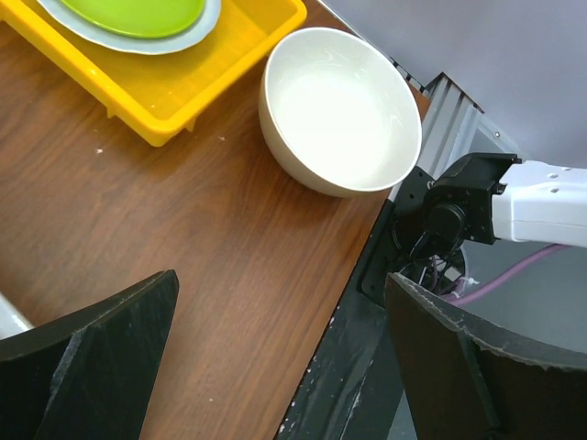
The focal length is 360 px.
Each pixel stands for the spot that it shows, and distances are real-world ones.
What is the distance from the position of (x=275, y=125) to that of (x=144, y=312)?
9.11 inches

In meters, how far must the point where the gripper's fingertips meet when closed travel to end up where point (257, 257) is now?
0.225

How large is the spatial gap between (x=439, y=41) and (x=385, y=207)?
29.1cm

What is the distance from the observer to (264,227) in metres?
0.382

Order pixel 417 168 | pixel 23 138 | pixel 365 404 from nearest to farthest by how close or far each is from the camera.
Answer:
pixel 23 138 → pixel 365 404 → pixel 417 168

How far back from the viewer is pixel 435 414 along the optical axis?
0.316ft

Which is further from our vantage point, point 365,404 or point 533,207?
point 365,404

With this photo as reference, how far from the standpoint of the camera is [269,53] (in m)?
0.377

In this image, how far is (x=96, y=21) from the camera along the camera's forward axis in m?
0.320

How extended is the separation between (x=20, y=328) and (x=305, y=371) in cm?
24.7

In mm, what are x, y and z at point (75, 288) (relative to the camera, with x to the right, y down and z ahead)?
(-188, 55, 297)

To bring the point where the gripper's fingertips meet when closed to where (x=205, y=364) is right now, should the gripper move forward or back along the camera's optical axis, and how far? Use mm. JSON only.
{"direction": "forward", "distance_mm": 175}

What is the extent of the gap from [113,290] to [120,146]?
13.8cm

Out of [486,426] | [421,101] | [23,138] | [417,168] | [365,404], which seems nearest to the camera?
[486,426]

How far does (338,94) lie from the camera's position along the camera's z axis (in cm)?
42.4

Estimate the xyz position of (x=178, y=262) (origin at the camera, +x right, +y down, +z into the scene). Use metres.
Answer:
(-0.114, 0.037, 0.337)

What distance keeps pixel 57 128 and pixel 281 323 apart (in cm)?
27.9

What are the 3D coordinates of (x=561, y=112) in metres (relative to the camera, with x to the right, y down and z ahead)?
(0.400, -0.169, 0.538)

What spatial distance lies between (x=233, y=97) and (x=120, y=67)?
4.64 inches

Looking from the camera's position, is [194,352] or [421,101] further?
[421,101]

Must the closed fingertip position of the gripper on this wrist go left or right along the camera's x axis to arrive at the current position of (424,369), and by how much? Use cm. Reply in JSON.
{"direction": "right", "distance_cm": 4.5}

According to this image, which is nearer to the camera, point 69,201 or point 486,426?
point 486,426

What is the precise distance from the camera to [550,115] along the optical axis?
1.801 feet

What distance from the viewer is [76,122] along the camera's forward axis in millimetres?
332

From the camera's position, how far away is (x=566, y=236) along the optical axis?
0.289 meters

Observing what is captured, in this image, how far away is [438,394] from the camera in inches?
3.67

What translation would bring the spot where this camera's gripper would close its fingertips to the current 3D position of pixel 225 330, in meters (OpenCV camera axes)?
(-0.062, 0.077, 0.190)
